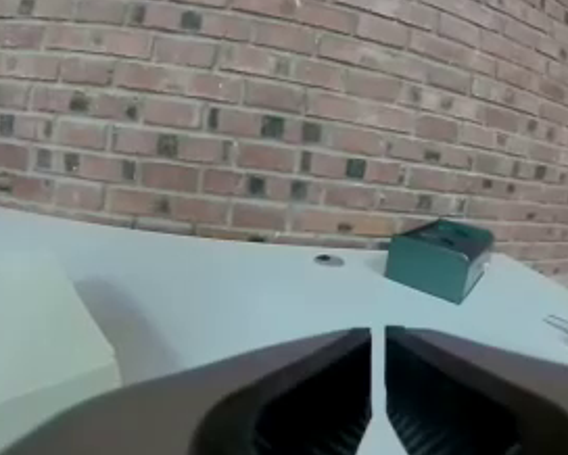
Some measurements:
> what's the gap in depth from point (289, 382) to point (193, 197)
Tell me briefly.
Just about 0.552m.
> Give an estimate of the distance between point (228, 307) and point (172, 168). Tell me briefly.
Roughly 0.318m.
> closer to camera: point (385, 236) or point (410, 99)? Tell me briefly.
Point (410, 99) is in front.
> Is point (172, 168) further away from the camera than point (228, 307)?
Yes.
> what depth is point (401, 69) at
Tell me briefly.
0.567m from the camera.
> Checking: how far is point (193, 197) from point (289, 382)? Tell me briefly.
My estimate is 0.587m.
> Measure how far point (385, 236) and point (401, 69) are from each other. Tell me briefly.
roughly 0.370m
